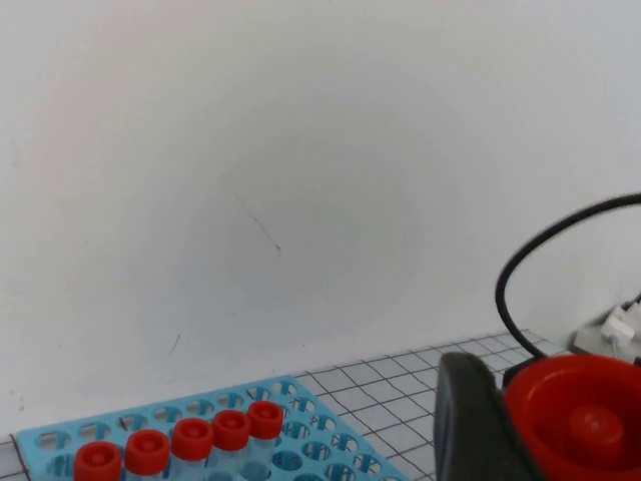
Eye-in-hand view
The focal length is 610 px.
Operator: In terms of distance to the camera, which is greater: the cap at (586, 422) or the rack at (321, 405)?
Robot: The rack.
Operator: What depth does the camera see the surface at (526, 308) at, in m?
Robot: 1.034 metres.
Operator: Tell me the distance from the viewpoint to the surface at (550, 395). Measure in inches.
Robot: 4.4 inches.
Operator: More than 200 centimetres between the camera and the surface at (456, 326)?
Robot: No.
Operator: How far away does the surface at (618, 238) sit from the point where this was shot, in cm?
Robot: 113.3 centimetres.
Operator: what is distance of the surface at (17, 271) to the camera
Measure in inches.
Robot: 20.1 inches.
